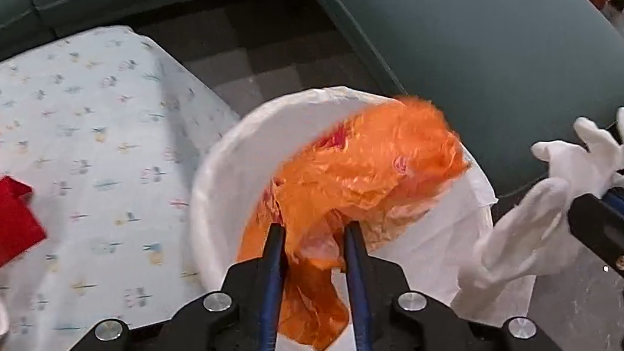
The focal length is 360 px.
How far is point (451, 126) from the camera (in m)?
0.52
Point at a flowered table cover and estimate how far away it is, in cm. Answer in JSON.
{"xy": [106, 126], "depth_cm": 31.9}
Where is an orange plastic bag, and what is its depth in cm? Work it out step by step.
Location: (385, 163)
Opposite edges: (283, 163), (386, 242)
Span in pixels = sqrt((386 - 283)**2 + (242 - 163)**2) = 130 px
Actual span ~ 4.7 cm
Depth = focal length * actual span / span in pixels = 360 * 4.7 / 130 = 13.0 cm
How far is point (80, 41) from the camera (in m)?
0.38
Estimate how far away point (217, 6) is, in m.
1.11
